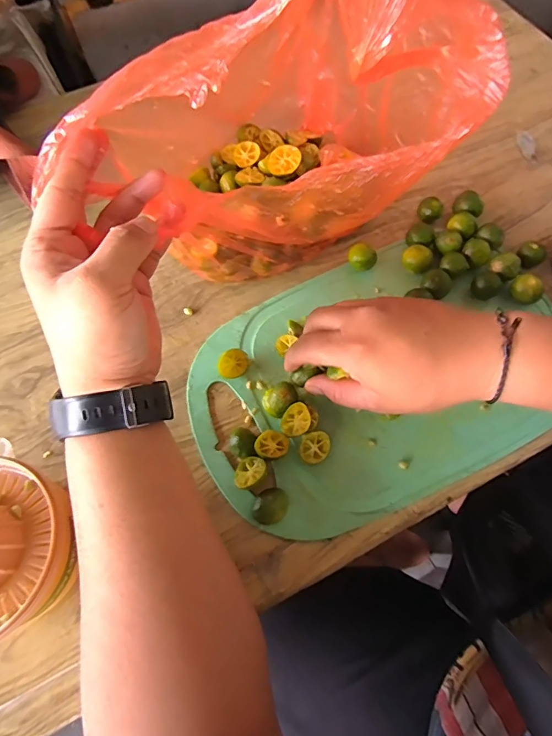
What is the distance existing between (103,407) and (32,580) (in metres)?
0.12

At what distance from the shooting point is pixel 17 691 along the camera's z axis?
290mm

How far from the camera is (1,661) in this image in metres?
0.30

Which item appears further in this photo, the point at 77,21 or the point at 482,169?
the point at 77,21

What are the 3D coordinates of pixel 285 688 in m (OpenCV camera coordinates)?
(0.008, 0.297, 0.408)

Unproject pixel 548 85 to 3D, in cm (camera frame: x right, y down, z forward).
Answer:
(31.8, -32.9, 51.4)

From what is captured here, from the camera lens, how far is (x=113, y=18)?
0.65 meters

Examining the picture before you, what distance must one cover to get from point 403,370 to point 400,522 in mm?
123

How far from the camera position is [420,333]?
28.1cm

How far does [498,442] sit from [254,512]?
0.20 m

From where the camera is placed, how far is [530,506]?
14.46 inches

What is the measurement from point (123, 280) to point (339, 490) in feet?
0.71

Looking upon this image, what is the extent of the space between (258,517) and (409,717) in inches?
9.08

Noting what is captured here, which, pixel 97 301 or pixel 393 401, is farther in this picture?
pixel 393 401

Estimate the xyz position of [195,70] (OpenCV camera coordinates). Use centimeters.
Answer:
(-4.5, -16.6, 24.5)

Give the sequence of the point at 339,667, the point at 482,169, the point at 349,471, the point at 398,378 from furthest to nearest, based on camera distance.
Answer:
the point at 482,169, the point at 339,667, the point at 349,471, the point at 398,378

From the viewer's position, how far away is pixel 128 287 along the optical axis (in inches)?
9.33

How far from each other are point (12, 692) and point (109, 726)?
0.12 metres

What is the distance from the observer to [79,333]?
9.28 inches

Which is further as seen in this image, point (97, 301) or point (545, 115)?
point (545, 115)

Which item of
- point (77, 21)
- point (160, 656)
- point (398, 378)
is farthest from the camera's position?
point (77, 21)

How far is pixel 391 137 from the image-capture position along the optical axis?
0.39m

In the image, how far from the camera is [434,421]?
0.35 meters
